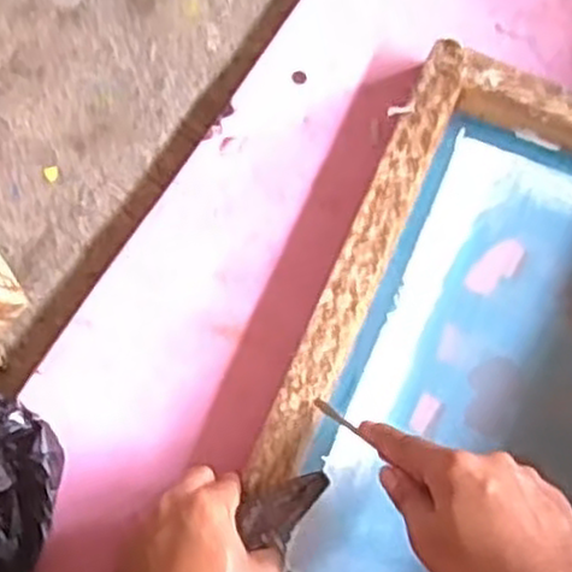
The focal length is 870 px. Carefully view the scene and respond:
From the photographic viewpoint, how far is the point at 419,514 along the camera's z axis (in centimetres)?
51.7

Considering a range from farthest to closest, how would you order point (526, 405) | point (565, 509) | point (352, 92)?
1. point (352, 92)
2. point (526, 405)
3. point (565, 509)

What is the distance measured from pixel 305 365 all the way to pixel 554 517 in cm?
20.1

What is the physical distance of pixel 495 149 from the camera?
0.718 metres

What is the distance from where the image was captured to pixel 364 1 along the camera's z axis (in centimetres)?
76.0

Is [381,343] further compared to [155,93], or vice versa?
[155,93]

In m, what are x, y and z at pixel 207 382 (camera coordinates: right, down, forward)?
(-0.060, 0.074, 0.655)

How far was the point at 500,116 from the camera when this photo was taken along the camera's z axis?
27.70 inches

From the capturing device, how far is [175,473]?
631 millimetres

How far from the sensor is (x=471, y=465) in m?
0.506

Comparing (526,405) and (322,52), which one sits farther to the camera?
(322,52)

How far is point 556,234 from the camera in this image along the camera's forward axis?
0.694 metres

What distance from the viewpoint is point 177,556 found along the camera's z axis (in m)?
0.517

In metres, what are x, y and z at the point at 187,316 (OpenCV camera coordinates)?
(-0.077, 0.024, 0.669)

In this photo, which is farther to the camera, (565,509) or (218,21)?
(218,21)

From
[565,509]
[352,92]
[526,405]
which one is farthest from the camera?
[352,92]

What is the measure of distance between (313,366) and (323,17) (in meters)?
0.317

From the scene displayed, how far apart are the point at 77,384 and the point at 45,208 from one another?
0.533ft

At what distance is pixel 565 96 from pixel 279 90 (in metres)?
0.227

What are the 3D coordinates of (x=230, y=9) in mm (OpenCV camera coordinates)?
(-50, -246, 779)

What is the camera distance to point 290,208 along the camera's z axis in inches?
27.64

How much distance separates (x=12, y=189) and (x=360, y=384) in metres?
0.332

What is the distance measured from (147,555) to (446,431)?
24.4cm
